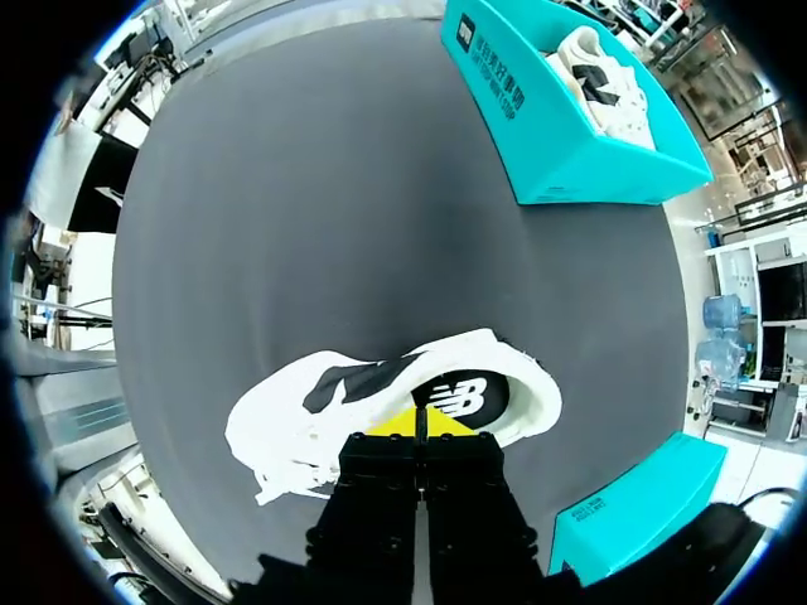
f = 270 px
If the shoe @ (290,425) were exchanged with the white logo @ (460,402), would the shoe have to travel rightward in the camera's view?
Yes

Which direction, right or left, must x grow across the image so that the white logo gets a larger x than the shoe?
Right

